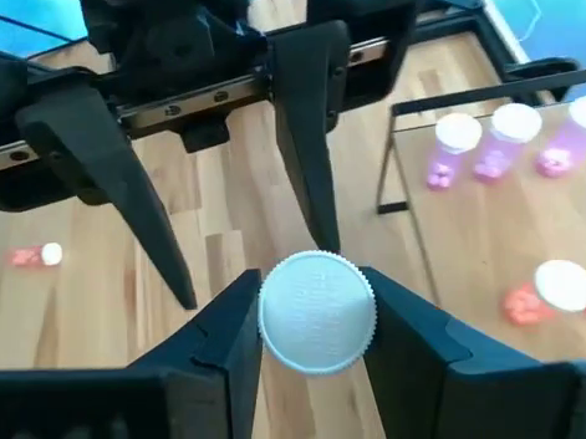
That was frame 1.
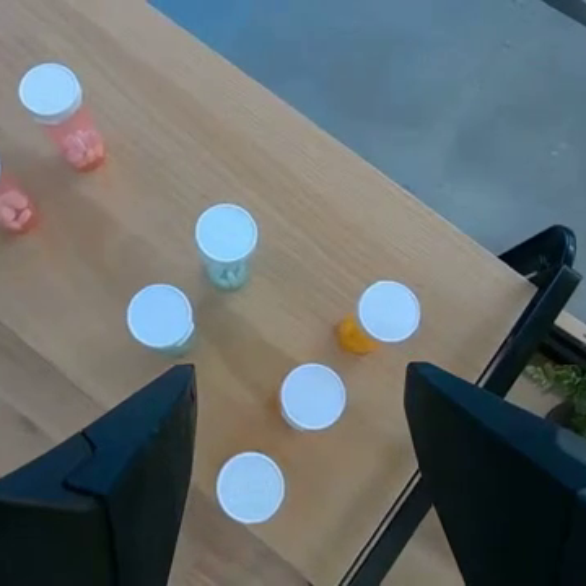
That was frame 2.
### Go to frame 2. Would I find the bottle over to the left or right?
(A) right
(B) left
B

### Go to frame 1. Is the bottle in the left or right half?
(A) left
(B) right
B

